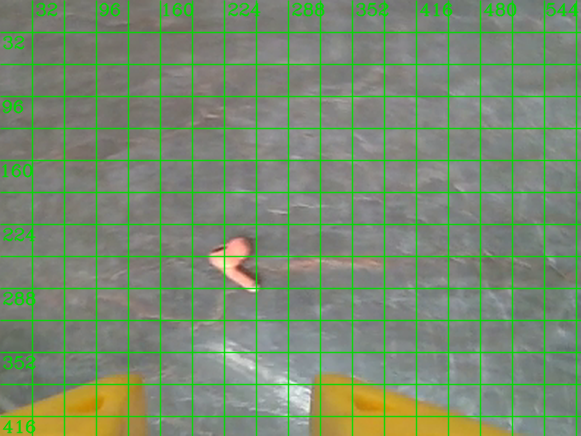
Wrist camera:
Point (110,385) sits 84 millimeters from the camera.
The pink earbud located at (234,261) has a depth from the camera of 322 millimeters.
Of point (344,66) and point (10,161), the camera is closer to point (344,66).
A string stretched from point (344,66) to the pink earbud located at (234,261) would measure 121 millimeters.
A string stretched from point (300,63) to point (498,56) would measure 98 millimeters.
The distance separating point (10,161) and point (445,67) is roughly 313 millimeters.
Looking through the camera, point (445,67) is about 279 millimeters away.
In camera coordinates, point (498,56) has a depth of 269 millimeters.
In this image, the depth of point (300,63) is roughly 309 millimeters.
